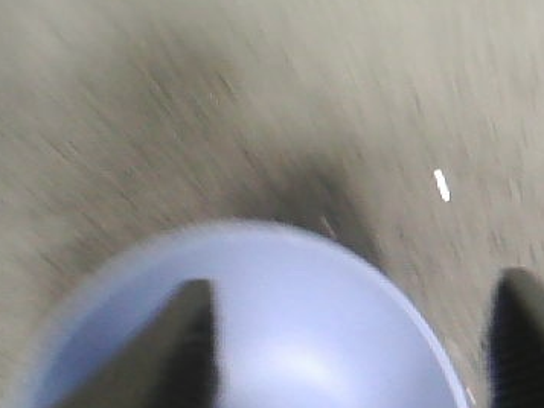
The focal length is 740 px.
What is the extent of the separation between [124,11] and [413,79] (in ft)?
0.50

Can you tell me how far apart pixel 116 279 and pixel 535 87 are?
18.9 cm

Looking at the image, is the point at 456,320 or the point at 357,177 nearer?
the point at 456,320

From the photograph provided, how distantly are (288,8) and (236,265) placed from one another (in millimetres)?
145

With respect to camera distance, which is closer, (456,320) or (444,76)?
(456,320)

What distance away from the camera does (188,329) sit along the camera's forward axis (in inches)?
3.89

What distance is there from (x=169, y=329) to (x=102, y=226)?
257 millimetres

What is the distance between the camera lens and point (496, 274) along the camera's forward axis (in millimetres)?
296

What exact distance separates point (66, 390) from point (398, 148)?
159 mm

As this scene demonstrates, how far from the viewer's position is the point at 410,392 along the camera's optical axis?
0.815 feet

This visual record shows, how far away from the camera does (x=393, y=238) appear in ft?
1.02

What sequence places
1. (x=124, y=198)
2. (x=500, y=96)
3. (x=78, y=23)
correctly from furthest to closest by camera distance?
(x=78, y=23)
(x=124, y=198)
(x=500, y=96)

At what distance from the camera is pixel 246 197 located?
1.099 feet

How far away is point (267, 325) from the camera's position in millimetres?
298

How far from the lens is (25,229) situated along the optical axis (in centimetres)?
35.8

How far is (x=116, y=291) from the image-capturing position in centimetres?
27.3

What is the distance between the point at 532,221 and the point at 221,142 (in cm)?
14.2

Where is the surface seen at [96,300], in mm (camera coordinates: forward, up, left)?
(272, -33, 60)

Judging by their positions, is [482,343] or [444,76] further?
[444,76]

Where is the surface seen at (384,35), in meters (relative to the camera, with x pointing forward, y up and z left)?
(0.340, 0.078, -0.052)

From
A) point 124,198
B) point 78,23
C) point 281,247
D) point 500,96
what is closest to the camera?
point 281,247

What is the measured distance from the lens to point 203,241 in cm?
26.1

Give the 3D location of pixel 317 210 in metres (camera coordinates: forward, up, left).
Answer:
(0.324, -0.003, -0.020)
